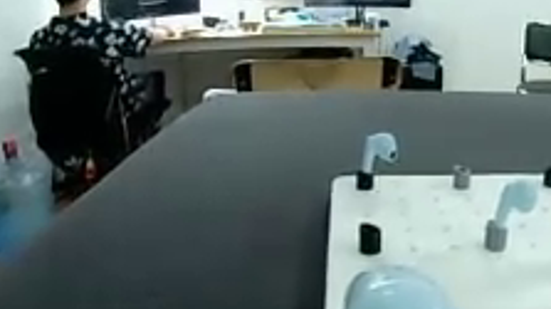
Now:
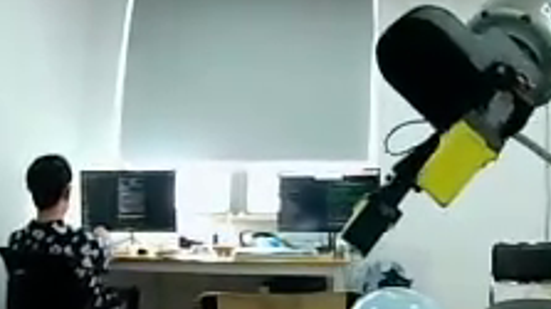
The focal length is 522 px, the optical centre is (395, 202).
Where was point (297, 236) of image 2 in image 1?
[325, 10]
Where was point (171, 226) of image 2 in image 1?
[195, 7]
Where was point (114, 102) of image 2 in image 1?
out of view
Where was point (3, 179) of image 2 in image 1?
out of view
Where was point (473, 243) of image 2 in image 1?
[505, 24]
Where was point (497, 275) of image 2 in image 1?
[530, 54]
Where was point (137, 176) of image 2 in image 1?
out of view
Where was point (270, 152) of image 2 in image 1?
out of view
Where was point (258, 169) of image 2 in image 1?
out of view
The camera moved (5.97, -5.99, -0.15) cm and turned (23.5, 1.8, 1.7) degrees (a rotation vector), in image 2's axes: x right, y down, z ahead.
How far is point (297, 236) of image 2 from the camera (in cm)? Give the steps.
Match in image 1: (325, 10)
Lens distortion: too large to triangulate
Depth by eye ≈ 266.7 cm
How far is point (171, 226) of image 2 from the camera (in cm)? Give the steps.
Match in image 1: (195, 7)
Lens distortion: too large to triangulate
Depth by eye ≈ 255.5 cm
